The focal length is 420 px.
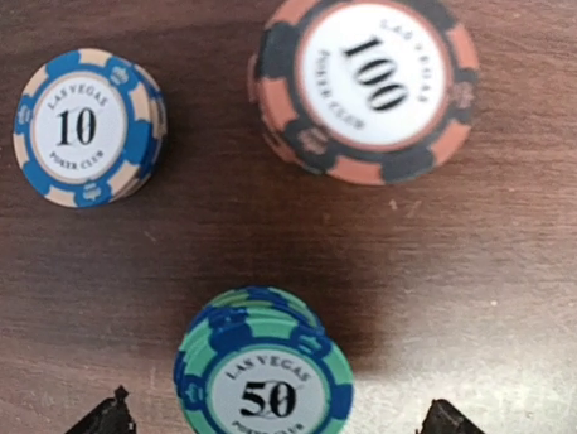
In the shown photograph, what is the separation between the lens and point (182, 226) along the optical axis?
11.4 centimetres

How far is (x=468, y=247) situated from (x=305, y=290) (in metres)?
0.049

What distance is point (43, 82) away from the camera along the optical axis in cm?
9.3

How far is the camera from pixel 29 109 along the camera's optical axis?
93 mm

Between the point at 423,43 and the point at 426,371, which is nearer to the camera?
the point at 423,43

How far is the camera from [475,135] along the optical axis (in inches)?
4.40

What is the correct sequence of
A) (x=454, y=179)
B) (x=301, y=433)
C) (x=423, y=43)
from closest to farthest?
(x=423, y=43) → (x=301, y=433) → (x=454, y=179)

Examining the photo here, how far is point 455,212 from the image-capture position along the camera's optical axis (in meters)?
0.114

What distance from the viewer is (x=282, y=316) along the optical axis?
0.095m

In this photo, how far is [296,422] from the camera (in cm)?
9.2

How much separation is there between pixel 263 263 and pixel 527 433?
114 mm

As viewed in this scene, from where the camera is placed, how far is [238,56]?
109 millimetres

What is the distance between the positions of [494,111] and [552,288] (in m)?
0.059

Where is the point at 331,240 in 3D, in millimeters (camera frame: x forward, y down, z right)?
(115, 6, 12)

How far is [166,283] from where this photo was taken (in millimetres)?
116

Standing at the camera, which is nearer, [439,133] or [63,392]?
[439,133]

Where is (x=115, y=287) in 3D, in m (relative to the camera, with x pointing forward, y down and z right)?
(0.116, 0.021, -0.051)

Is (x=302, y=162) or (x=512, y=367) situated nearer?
(x=302, y=162)

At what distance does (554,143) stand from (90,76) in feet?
0.437

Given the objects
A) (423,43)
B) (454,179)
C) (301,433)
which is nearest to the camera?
(423,43)

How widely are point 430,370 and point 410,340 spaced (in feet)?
0.043

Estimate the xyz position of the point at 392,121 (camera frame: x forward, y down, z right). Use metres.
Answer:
(0.071, -0.017, 0.018)

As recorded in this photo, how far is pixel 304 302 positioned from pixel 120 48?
89 mm
